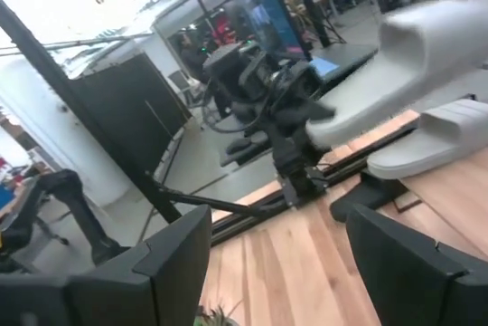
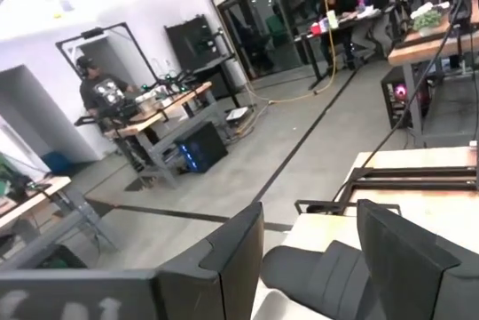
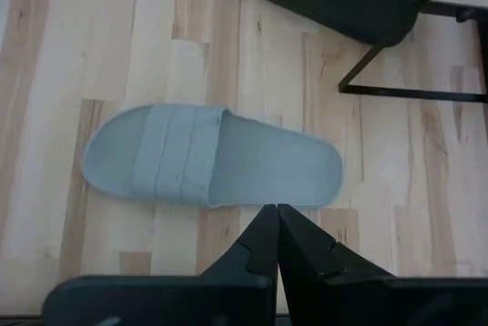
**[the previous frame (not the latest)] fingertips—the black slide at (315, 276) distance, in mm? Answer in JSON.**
{"estimate_mm": 302}

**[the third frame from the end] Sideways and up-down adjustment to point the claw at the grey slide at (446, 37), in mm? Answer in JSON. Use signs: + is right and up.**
{"right_mm": 179, "up_mm": 72}

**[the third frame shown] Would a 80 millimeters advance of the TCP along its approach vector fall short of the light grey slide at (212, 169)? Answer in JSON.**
{"estimate": true}

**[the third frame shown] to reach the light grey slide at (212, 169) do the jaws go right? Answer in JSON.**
{"estimate": false}

